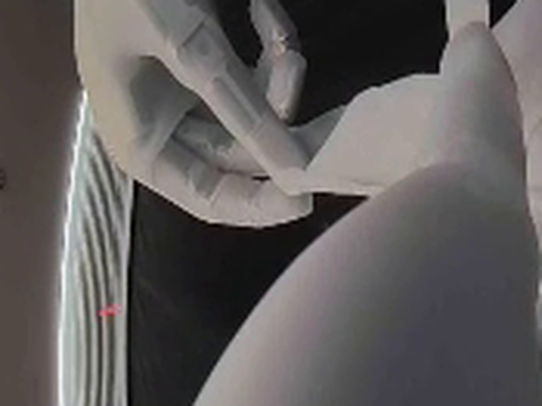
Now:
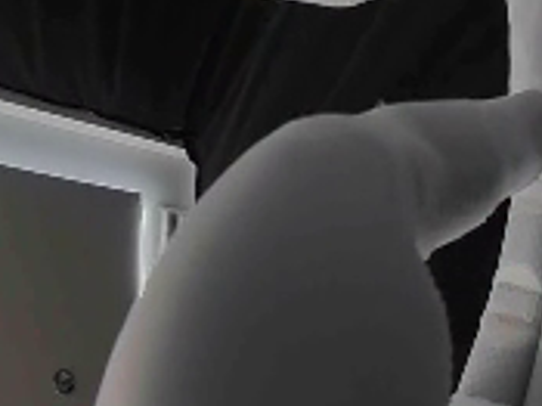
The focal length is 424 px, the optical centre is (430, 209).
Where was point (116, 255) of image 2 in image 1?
[65, 63]
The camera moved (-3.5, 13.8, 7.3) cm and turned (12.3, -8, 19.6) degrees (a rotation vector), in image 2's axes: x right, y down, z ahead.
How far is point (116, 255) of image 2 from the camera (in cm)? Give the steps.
Same point in image 1: (65, 63)
Lens distortion: too large to triangulate
Depth by eye: about 116.5 cm
